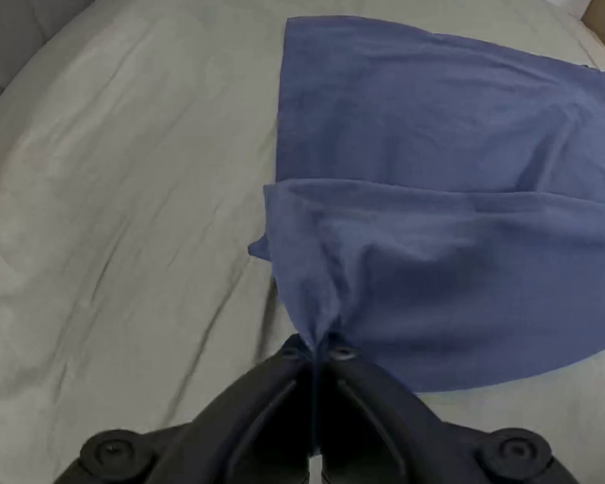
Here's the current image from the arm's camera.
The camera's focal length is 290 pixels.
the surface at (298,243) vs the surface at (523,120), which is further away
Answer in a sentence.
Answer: Of the surface at (298,243) and the surface at (523,120), the one farther from the camera is the surface at (523,120).
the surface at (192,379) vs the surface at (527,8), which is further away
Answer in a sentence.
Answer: Of the surface at (192,379) and the surface at (527,8), the one farther from the camera is the surface at (527,8).
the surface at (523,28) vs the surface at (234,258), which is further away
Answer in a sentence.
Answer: Of the surface at (523,28) and the surface at (234,258), the one farther from the camera is the surface at (523,28).
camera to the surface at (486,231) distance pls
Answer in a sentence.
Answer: From the viewpoint of this photo, the surface at (486,231) is 16.0cm away.
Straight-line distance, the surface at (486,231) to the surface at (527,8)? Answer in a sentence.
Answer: The real-world distance between the surface at (486,231) and the surface at (527,8) is approximately 68.6cm.
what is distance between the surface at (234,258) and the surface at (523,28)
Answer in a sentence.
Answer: The surface at (234,258) and the surface at (523,28) sit about 58.7cm from each other.
